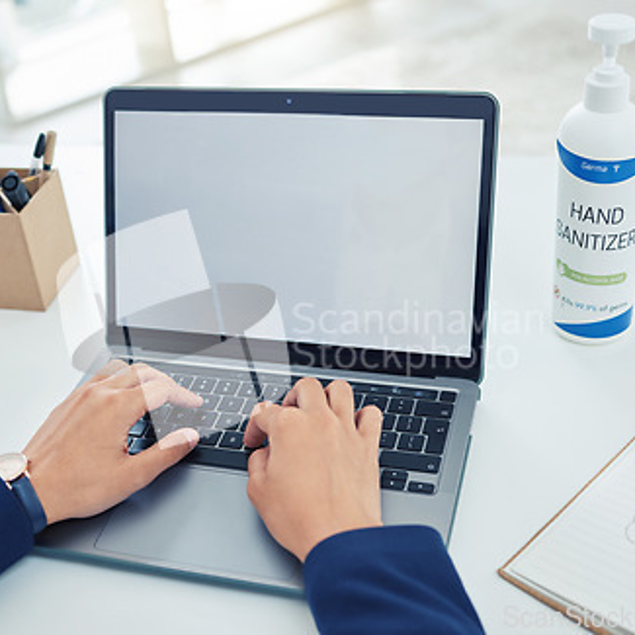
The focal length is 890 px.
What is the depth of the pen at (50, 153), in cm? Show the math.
Edge pixels: (51, 130), (47, 171)
Actual span across the line of sight ≈ 4.9 cm
Span in the image = √((51 - 47)² + (171 - 130)²) = 41 px
Distance = focal length × actual span / span in the image = 890 × 4.9 / 41 = 106.4 cm
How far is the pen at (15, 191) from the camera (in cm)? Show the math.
Edge pixels: (4, 175), (25, 206)
Actual span across the line of sight ≈ 4.2 cm
Span in the image = √((25 - 4)² + (206 - 175)²) = 37 px
Distance = focal length × actual span / span in the image = 890 × 4.2 / 37 = 101.0 cm
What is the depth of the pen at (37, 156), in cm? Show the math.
Edge pixels: (43, 132), (34, 175)
Actual span across the line of sight ≈ 5.2 cm
Span in the image = √((43 - 34)² + (175 - 132)²) = 44 px
Distance = focal length × actual span / span in the image = 890 × 5.2 / 44 = 105.2 cm
